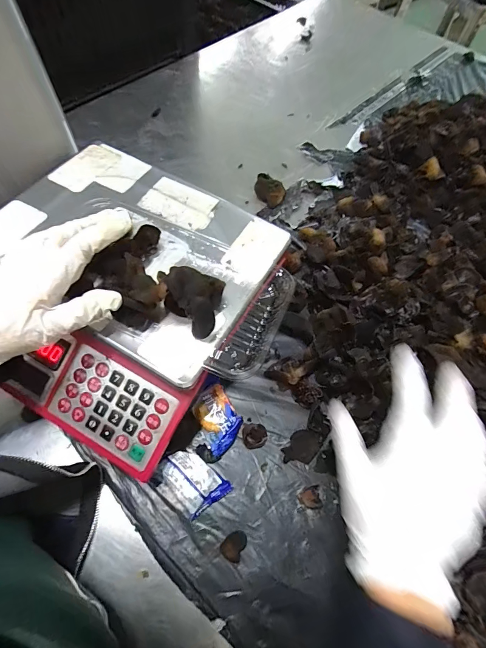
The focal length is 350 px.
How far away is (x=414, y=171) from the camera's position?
578 millimetres

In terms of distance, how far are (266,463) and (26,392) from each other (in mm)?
265

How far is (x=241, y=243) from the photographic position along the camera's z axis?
0.394 m

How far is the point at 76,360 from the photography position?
13.96 inches

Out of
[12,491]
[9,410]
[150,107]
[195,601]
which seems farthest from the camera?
[150,107]

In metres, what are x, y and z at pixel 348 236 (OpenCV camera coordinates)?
(0.161, -0.133, 0.530)

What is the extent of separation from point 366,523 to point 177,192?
1.260 feet

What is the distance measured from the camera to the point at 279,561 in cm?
34.2

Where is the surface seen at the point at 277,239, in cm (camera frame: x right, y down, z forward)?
(4.0, -9.8, 40.2)

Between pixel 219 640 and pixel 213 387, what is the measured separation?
0.232m

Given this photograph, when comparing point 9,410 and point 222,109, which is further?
point 222,109

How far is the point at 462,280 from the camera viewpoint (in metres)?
0.424

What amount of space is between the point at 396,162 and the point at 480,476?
504 mm

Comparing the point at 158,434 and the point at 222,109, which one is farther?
the point at 222,109

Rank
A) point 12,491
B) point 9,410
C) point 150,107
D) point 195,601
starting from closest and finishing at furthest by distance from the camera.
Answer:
point 12,491
point 195,601
point 9,410
point 150,107

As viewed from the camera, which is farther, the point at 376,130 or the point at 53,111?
the point at 376,130

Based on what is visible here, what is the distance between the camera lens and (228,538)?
349 millimetres

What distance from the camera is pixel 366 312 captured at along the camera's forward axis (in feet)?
1.402

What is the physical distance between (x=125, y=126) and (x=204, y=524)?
2.157ft

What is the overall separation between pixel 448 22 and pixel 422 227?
2.086m

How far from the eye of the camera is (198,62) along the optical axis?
2.497 feet

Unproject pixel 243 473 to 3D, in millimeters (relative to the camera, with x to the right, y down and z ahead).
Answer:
(1, 163, 377)

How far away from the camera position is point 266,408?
0.415m
